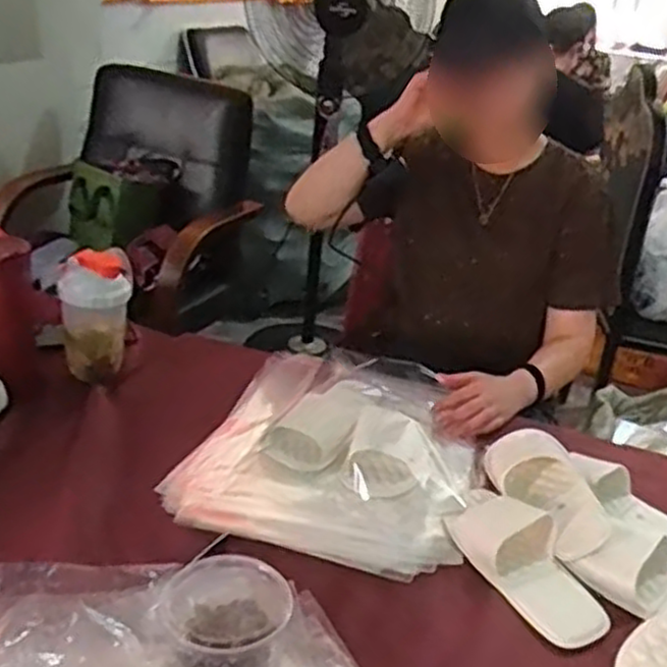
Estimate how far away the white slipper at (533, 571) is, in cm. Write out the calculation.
Edge pixels: (471, 491), (607, 631)
True size parallel to the image plane ≈ 22.0 cm
Size in the image = √((607 - 471)² + (631 - 491)²) = 195 px
Focal length ≈ 780 px
Depth = focal length · true size / size in the image = 780 · 22.0 / 195 = 88.0 cm
